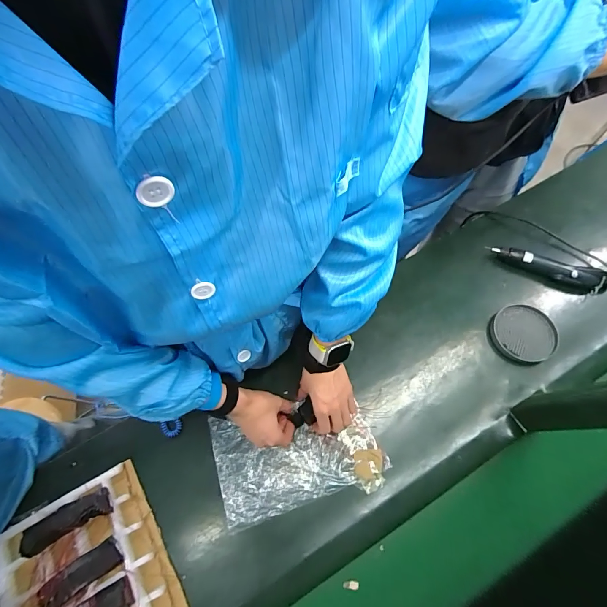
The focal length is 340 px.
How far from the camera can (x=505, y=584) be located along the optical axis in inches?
23.06

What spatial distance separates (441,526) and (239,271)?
0.618 metres

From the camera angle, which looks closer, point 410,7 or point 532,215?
point 410,7

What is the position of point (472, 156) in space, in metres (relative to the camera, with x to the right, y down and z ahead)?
(0.295, -0.256, 0.590)

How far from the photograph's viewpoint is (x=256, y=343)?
1.503 ft

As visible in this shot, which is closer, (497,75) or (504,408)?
(497,75)

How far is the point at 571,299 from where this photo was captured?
0.712 m

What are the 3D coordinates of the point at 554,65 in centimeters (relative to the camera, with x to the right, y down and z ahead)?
(27.3, -26.0, 36.8)

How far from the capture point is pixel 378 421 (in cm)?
60.9

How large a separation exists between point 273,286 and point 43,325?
0.192 meters

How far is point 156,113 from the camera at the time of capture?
14.3 centimetres

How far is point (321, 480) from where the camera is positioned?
1.854 feet

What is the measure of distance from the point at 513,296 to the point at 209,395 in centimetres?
64.8

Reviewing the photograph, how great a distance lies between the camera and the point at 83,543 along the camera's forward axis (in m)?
0.514

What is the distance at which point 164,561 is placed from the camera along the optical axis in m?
0.529

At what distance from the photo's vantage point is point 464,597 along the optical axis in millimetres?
549

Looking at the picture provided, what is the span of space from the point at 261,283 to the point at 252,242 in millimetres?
40

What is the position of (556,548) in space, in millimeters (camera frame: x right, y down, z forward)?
(440, 426, 587)

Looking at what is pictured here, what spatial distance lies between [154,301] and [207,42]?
0.635 ft

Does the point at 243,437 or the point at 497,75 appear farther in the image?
the point at 243,437

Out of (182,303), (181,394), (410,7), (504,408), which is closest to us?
(410,7)

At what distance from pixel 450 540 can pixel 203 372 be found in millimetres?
534

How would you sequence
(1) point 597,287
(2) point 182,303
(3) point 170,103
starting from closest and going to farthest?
(3) point 170,103
(2) point 182,303
(1) point 597,287
